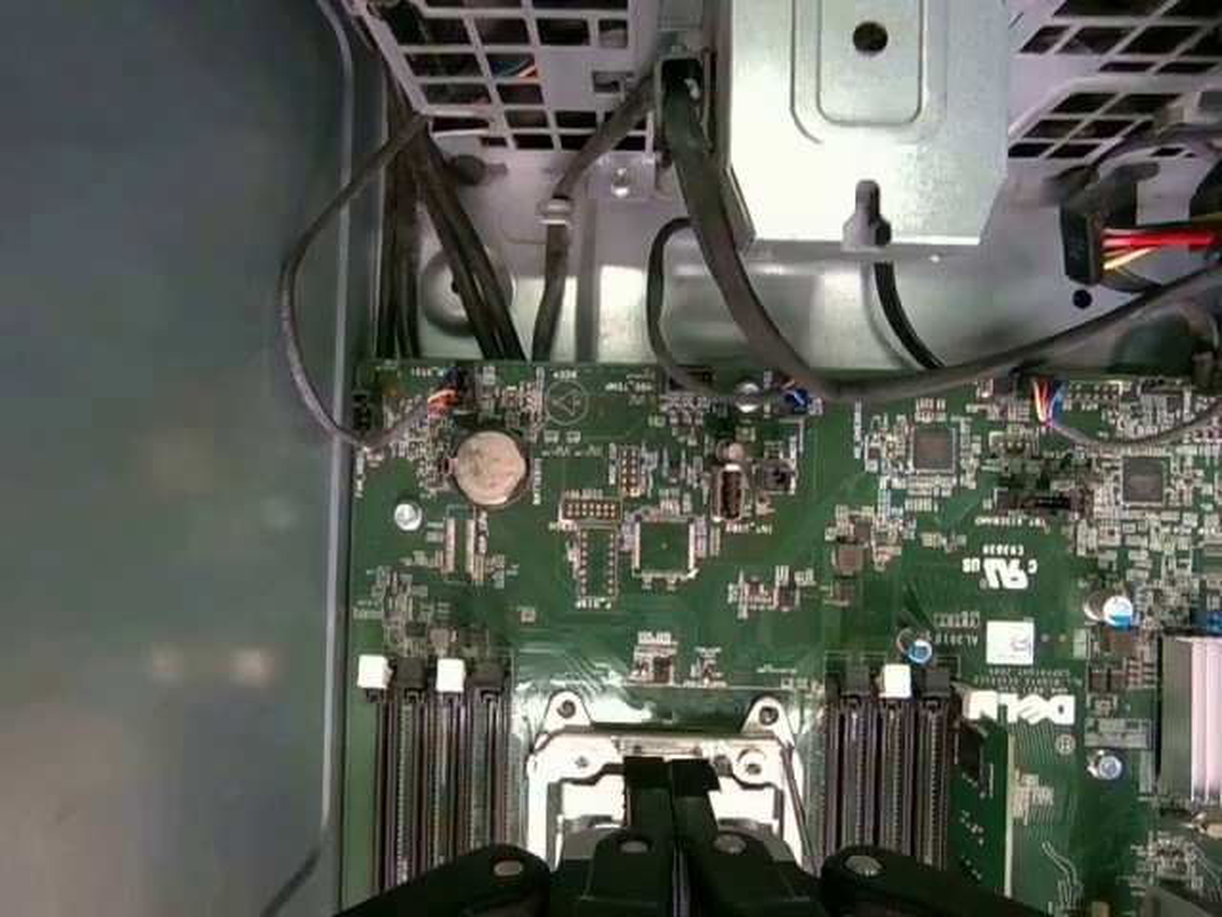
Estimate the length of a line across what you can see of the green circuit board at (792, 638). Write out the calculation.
True span: about 22.6 cm
Edge pixels: (348, 632), (1158, 643)
Span in pixels = sqrt((1158 - 348)^2 + (643 - 632)^2) = 810 px
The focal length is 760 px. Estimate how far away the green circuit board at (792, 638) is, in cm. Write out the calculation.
Distance from the camera = focal length * true span / span in pixels = 760 * 22.6 / 810 = 21.2 cm
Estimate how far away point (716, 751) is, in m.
0.204
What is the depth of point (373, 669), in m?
0.195
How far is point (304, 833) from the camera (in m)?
0.192
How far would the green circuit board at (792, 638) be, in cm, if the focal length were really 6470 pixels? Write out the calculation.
Distance from the camera = focal length * true span / span in pixels = 6470 * 22.6 / 810 = 180.5 cm
